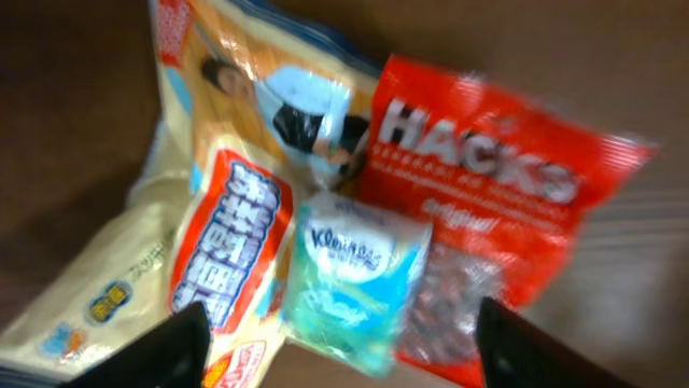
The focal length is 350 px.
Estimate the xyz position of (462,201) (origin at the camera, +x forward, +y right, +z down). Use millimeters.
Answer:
(151, 50, 3)

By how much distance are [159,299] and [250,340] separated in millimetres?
50

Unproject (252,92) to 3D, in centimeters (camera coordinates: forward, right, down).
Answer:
(16.0, -4.3, -4.7)

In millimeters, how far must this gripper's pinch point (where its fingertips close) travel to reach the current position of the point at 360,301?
51

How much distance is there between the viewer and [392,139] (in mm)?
156

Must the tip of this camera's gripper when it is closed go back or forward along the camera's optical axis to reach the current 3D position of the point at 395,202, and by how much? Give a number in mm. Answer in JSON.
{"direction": "forward", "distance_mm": 64}

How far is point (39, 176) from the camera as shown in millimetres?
194

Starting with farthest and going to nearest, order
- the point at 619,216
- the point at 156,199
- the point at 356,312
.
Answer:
the point at 619,216 > the point at 156,199 > the point at 356,312

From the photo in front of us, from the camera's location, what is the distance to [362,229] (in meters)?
0.139

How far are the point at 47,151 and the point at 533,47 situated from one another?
0.277m

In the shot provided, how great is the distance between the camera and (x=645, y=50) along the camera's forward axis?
7.81 inches

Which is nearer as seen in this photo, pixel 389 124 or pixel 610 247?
pixel 389 124

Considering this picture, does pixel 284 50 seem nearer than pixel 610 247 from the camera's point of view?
Yes

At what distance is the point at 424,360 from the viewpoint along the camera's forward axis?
0.187m

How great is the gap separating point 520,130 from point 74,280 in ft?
0.703

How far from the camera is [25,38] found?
181 millimetres

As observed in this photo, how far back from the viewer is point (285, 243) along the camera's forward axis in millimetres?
170

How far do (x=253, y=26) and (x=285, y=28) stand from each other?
1.4 centimetres

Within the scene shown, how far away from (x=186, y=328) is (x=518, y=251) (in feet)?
0.452

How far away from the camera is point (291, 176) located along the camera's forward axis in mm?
170

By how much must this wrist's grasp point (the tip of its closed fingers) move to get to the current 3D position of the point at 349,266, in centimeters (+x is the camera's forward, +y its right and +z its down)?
(4.5, 0.2, -0.5)

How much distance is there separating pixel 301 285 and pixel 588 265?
0.187 meters

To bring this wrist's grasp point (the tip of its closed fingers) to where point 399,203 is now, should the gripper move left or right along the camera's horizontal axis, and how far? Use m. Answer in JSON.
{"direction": "right", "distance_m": 0.025}

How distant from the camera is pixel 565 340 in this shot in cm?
23.0

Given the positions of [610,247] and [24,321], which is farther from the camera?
[610,247]

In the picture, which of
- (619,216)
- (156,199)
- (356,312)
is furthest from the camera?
(619,216)

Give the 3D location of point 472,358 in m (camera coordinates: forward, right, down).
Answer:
(0.183, 0.066, 0.086)
